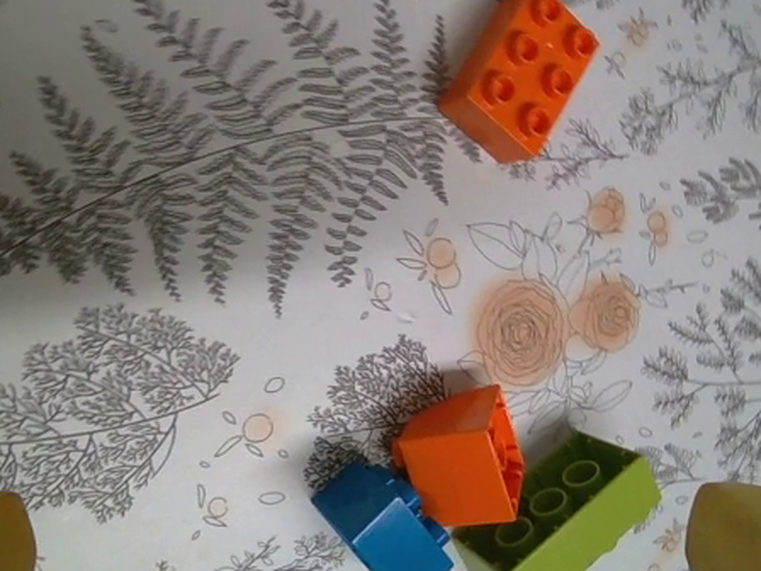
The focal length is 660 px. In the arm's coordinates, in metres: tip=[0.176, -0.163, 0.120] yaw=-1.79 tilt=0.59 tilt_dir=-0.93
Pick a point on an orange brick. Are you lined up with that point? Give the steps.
Orange brick: pixel (464, 456)
Spot straight below the gripper: (207, 389)
Error right in the picture ≈ 0.071 m
Error up in the picture ≈ -0.021 m
Picture right, in the arm's axes = (cos(yaw), sin(yaw)) = (cos(-1.79), sin(-1.79)) = (-0.217, -0.976)
Picture up, in the arm's axes = (-sin(yaw), cos(yaw)) = (0.976, -0.217)
Move = error right · picture right + error up · picture up = 0.071 · (-0.217, -0.976) + (-0.021) · (0.976, -0.217) = (-0.036, -0.065) m
New position = tip + move = (0.176, -0.163) + (-0.036, -0.065) = (0.140, -0.228) m
Length of the move = √((-0.036)² + (-0.065)²) = 0.074 m
Lined up (within 0.02 m)? 0.074 ≥ 0.02, so no
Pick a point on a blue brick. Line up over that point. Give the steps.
Blue brick: pixel (384, 532)
Spot straight below the gripper: (207, 389)
Error right in the picture ≈ 0.042 m
Error up in the picture ≈ -0.039 m
Picture right, in the arm's axes = (cos(yaw), sin(yaw)) = (cos(-1.79), sin(-1.79)) = (-0.217, -0.976)
Picture up, in the arm's axes = (-sin(yaw), cos(yaw)) = (0.976, -0.217)
Move = error right · picture right + error up · picture up = 0.042 · (-0.217, -0.976) + (-0.039) · (0.976, -0.217) = (-0.047, -0.033) m
New position = tip + move = (0.176, -0.163) + (-0.047, -0.033) = (0.129, -0.196) m
Length of the move = √((-0.047)² + (-0.033)²) = 0.057 m
Lined up before the move (within 0.02 m)? 0.057 ≥ 0.02, so no
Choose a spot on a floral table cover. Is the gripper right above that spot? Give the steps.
Floral table cover: pixel (138, 206)
Spot straight below the gripper: (207, 389)
Error right in the picture ≈ -0.018 m
Error up in the picture ≈ 0.053 m
Picture right, in the arm's axes = (cos(yaw), sin(yaw)) = (cos(-1.79), sin(-1.79)) = (-0.217, -0.976)
Picture up, in the arm's axes = (-sin(yaw), cos(yaw)) = (0.976, -0.217)
Move = error right · picture right + error up · picture up = -0.018 · (-0.217, -0.976) + 0.053 · (0.976, -0.217) = (0.056, 0.006) m
New position = tip + move = (0.176, -0.163) + (0.056, 0.006) = (0.232, -0.157) m
Length of the move = √(0.056² + 0.006²) = 0.056 m
Lined up (within 0.02 m)? 0.056 ≥ 0.02, so no
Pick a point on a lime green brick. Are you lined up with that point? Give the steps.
Lime green brick: pixel (563, 520)
Spot straight below the gripper: (207, 389)
Error right in the picture ≈ 0.111 m
Error up in the picture ≈ -0.049 m
Picture right, in the arm's axes = (cos(yaw), sin(yaw)) = (cos(-1.79), sin(-1.79)) = (-0.217, -0.976)
Picture up, in the arm's axes = (-sin(yaw), cos(yaw)) = (0.976, -0.217)
Move = error right · picture right + error up · picture up = 0.111 · (-0.217, -0.976) + (-0.049) · (0.976, -0.217) = (-0.072, -0.098) m
New position = tip + move = (0.176, -0.163) + (-0.072, -0.098) = (0.104, -0.261) m
Length of the move = √((-0.072)² + (-0.098)²) = 0.122 m
Lined up (within 0.02 m)? 0.122 ≥ 0.02, so no
